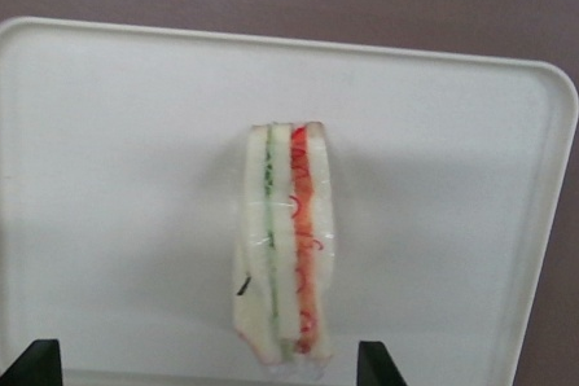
### Relative to the gripper, how far over to the left or right is the sandwich?
Options: left 3.2 centimetres | right 3.2 centimetres
right 3.2 centimetres

### Relative to the gripper, how far over to the left or right is the tray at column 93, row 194?
Options: right 9.1 centimetres | left 9.1 centimetres
left 9.1 centimetres

### How far must you still advance to be level with the tray?
Options: 79.1 centimetres | 167.1 centimetres | 37.4 centimetres | 17.7 centimetres
17.7 centimetres

### how far forward must the claw go to be level with the sandwich
Options: 5.9 centimetres | 3.3 centimetres | 10.6 centimetres
10.6 centimetres

